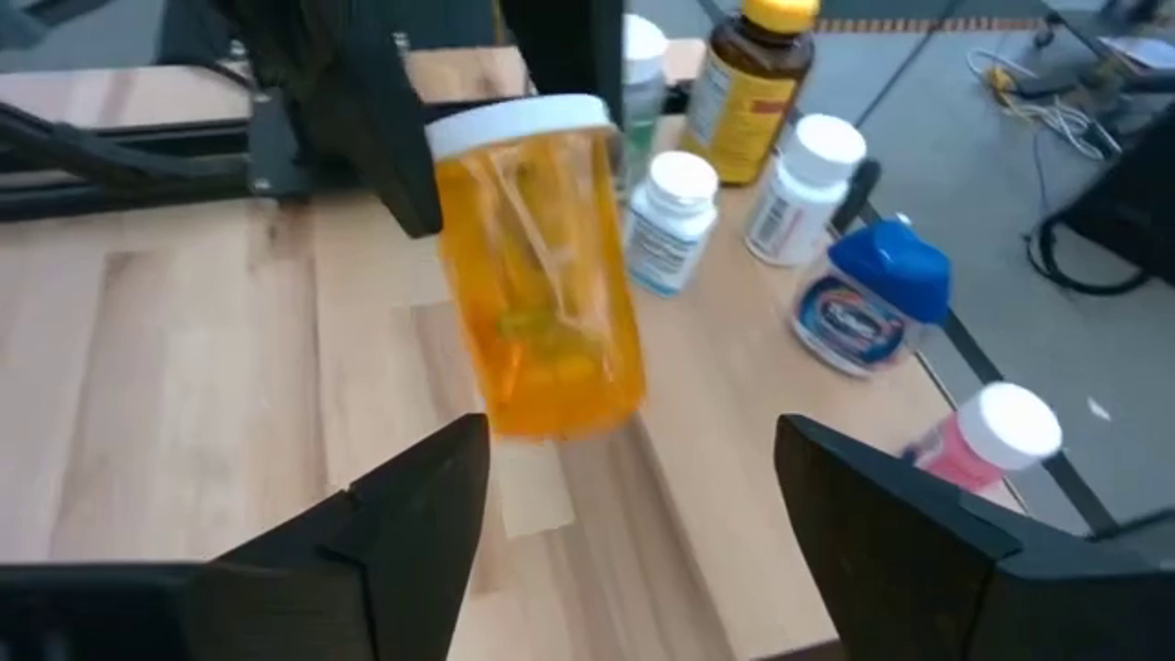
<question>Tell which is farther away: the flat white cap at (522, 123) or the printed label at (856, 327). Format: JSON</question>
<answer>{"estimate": "printed label"}</answer>
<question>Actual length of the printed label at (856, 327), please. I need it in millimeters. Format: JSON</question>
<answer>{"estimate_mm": 61}</answer>
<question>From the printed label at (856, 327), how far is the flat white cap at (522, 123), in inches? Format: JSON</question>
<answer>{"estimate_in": 11.4}</answer>
